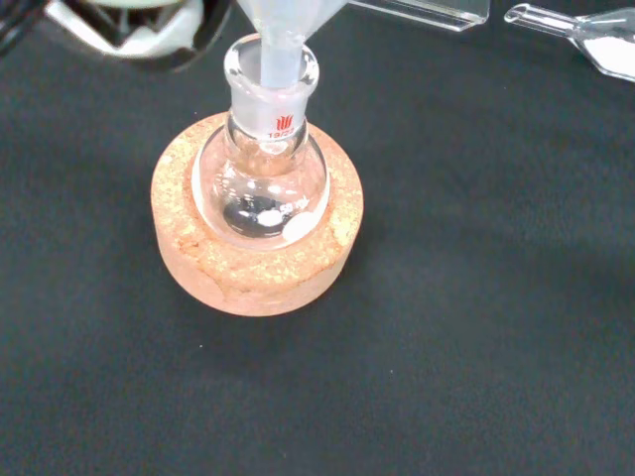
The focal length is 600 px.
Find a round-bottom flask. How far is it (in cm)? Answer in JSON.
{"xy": [261, 173], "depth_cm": 20.4}
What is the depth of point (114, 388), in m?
0.209
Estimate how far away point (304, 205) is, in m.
0.215
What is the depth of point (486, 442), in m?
0.222
